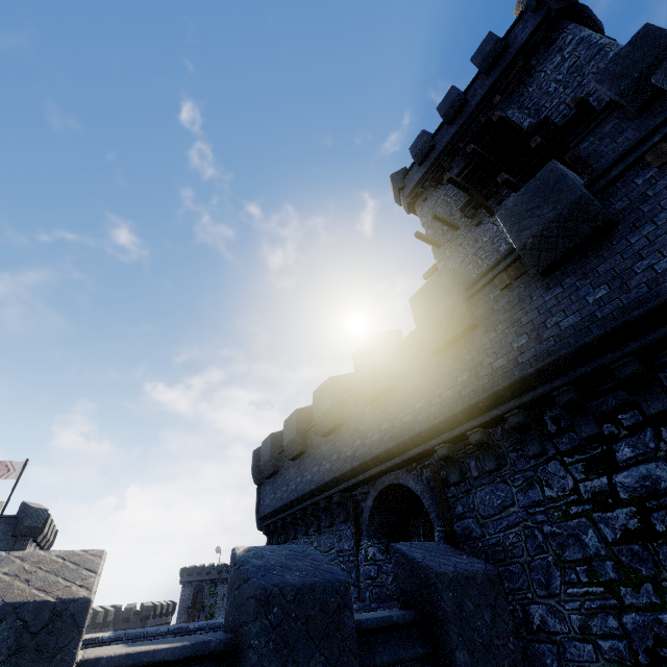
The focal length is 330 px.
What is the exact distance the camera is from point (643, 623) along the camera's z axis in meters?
4.52

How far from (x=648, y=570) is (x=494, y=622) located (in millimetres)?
2300

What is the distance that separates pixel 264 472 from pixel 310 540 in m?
4.63

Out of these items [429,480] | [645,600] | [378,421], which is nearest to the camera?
[645,600]

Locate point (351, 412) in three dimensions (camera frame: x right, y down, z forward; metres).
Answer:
(0.62, 2.69, 11.42)

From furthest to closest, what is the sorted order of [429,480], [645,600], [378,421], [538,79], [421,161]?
[421,161]
[538,79]
[378,421]
[429,480]
[645,600]

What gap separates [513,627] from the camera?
5.32 meters

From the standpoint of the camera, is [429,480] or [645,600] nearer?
[645,600]

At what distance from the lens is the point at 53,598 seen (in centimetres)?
317

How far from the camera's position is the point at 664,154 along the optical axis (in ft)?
17.0

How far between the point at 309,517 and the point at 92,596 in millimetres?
10960

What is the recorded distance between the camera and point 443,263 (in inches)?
664

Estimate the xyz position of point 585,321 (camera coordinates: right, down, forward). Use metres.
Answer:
(4.27, -0.20, 5.66)

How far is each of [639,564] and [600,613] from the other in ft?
3.20

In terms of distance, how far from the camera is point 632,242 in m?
5.34

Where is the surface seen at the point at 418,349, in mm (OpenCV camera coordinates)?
(2328, 443, 9141)

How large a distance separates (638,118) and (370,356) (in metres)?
9.11

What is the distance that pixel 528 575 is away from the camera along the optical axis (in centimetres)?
588

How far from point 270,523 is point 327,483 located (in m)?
5.83

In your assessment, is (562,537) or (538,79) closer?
(562,537)

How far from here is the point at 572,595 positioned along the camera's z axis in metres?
5.27

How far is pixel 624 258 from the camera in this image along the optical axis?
5375 mm

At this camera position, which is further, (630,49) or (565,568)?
(630,49)
